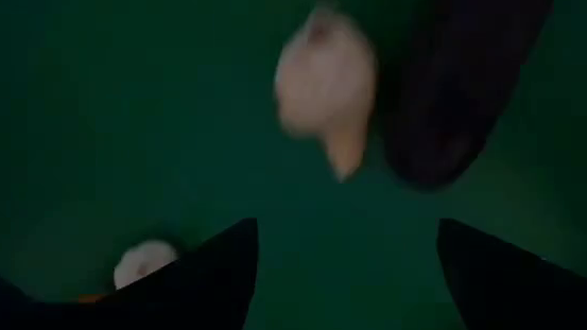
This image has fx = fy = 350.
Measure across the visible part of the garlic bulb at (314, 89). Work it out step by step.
True size ~ 3.6 cm
Opposite edges: (274, 81), (374, 102)
Size in the image = sqrt((374 - 274)**2 + (102 - 81)**2) = 102 px
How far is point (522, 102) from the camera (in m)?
0.139
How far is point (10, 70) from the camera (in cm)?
17.6
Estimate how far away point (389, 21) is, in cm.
13.5
